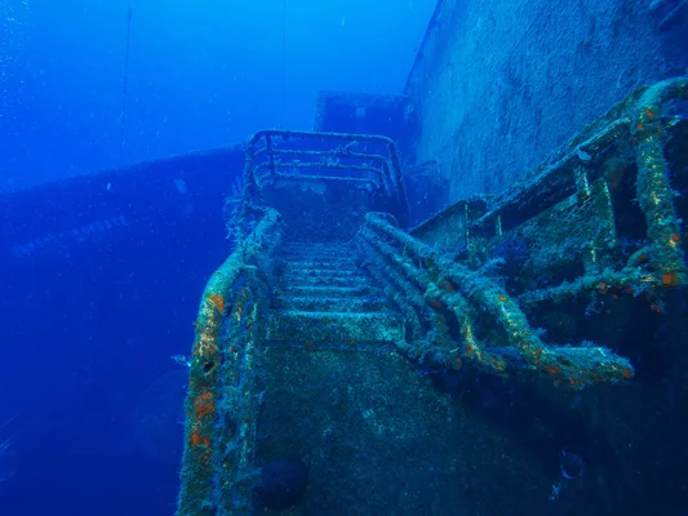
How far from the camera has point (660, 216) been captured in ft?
5.10

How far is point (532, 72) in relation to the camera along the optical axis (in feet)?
17.2

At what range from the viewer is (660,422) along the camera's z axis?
6.87 ft

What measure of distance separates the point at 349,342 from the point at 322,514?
44.7 inches

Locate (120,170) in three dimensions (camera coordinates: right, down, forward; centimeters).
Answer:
(-626, -244, 1053)

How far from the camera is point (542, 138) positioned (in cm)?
478

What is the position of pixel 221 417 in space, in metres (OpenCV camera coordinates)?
(-0.57, 0.74, 1.74)

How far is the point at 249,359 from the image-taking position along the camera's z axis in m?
2.22

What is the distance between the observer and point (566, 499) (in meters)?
2.42

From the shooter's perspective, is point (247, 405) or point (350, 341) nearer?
point (247, 405)

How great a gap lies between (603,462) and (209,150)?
39.9 ft

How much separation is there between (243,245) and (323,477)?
1.84 metres

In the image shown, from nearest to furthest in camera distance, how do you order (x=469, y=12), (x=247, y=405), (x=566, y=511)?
(x=247, y=405)
(x=566, y=511)
(x=469, y=12)

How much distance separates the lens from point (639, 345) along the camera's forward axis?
2089 millimetres

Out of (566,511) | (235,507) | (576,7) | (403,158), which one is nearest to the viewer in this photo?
(235,507)

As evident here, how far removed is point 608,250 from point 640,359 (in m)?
0.66

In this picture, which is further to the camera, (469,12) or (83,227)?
(83,227)

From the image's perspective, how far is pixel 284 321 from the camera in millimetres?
2969

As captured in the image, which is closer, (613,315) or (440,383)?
(613,315)

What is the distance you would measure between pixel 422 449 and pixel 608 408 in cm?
120

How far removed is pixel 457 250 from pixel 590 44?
262cm

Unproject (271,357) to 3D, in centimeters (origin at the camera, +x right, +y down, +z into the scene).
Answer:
(-55, 76, 285)

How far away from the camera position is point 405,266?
329 centimetres
